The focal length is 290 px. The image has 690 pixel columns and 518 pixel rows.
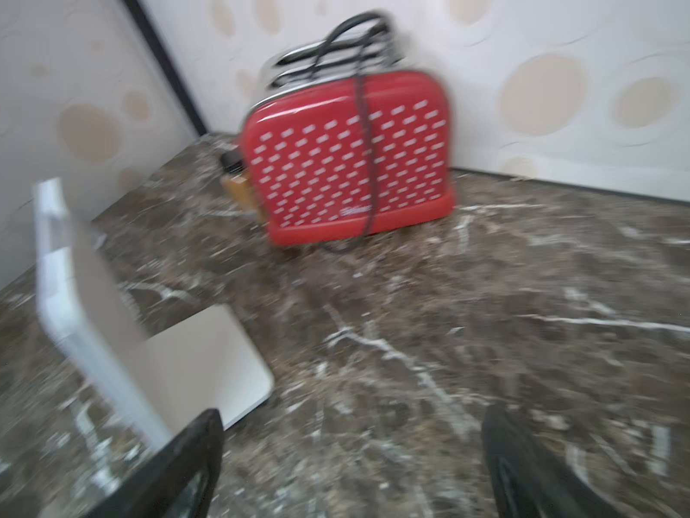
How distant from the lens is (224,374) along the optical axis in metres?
0.32

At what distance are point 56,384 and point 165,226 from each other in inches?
10.30

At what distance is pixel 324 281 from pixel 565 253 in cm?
30.2

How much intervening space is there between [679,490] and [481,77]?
1.499 ft

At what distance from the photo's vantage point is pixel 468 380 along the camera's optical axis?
0.28m

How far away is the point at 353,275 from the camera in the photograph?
1.272ft

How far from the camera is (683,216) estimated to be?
34.9 cm

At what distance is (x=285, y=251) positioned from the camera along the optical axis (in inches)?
17.25

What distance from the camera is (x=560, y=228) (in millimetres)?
372

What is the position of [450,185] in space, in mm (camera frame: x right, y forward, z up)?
(144, 393, 94)

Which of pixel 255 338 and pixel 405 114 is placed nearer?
pixel 405 114

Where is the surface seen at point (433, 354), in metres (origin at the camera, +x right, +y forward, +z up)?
(0.093, 0.305, -0.094)

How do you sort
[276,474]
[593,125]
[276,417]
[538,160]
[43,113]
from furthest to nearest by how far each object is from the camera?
[43,113], [538,160], [593,125], [276,417], [276,474]

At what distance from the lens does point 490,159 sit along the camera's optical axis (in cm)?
48.0

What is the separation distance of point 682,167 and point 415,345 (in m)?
0.42

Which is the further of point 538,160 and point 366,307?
point 538,160

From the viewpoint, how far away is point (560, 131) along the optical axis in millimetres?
411
